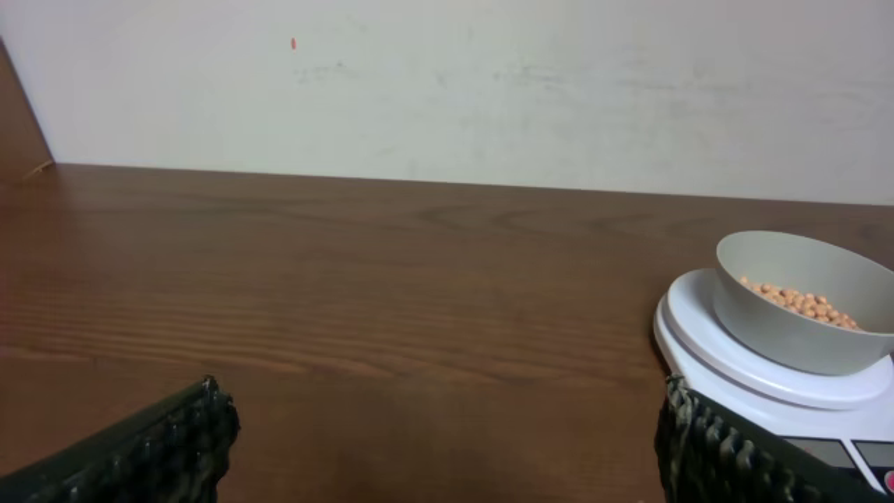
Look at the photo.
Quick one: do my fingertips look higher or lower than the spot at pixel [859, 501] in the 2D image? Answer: Higher.
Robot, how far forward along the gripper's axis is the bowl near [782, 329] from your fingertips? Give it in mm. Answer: Approx. 157 millimetres.
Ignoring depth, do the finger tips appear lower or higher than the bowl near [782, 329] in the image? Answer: Lower.
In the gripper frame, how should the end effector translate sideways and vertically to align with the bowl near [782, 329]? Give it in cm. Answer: Right: 20.5 centimetres, down: 9.2 centimetres.
